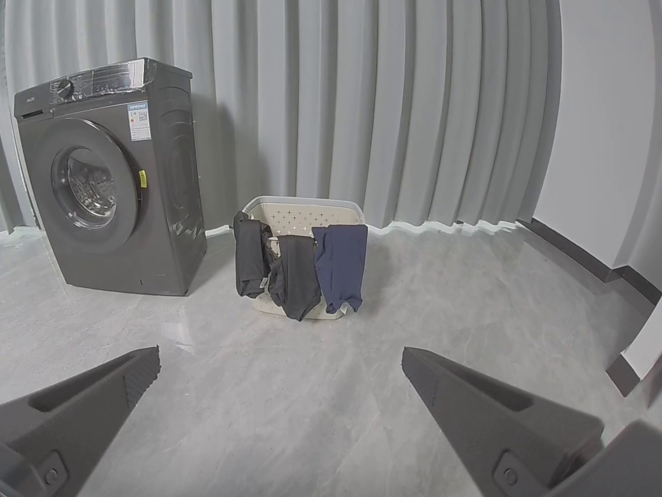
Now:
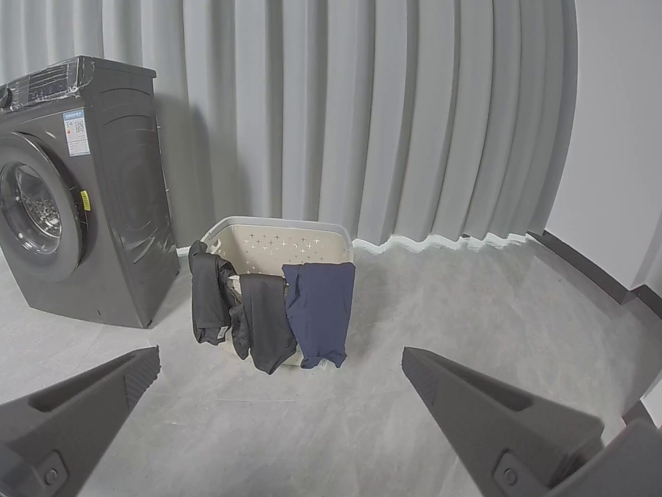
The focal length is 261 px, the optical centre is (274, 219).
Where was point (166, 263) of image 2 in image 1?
[196, 244]
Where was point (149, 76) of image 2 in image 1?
[187, 77]
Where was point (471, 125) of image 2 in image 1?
[461, 122]
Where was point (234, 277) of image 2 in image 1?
[272, 239]
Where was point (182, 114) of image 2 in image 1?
[210, 111]
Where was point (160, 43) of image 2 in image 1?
[192, 48]
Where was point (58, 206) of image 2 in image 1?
[116, 184]
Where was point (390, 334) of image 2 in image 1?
[395, 296]
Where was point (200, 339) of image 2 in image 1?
[242, 292]
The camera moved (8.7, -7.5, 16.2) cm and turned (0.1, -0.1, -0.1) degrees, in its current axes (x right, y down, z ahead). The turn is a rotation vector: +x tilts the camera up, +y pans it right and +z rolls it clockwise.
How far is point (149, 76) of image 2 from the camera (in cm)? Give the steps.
Match in image 1: (187, 77)
Lens distortion: too large to triangulate
Estimated depth: about 77.1 cm
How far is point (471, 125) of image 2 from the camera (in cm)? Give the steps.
Match in image 1: (461, 122)
Lens distortion: too large to triangulate
Estimated depth: about 102.0 cm
